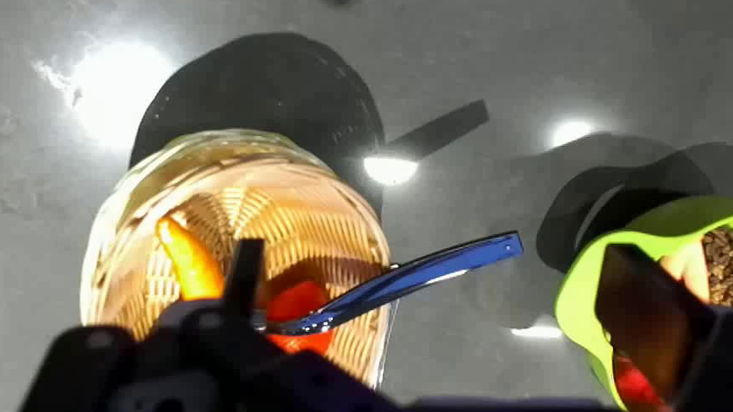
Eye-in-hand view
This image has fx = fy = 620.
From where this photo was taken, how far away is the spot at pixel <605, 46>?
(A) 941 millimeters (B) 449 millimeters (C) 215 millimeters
(B)
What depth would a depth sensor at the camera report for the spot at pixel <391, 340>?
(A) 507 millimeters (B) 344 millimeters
(A)
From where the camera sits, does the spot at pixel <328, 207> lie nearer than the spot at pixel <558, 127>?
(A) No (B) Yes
(B)
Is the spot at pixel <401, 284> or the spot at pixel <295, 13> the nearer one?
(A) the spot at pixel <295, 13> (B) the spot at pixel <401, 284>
(B)
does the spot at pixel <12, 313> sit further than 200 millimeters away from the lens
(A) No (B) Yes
(B)
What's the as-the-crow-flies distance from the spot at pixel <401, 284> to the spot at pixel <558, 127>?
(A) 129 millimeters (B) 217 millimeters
(B)
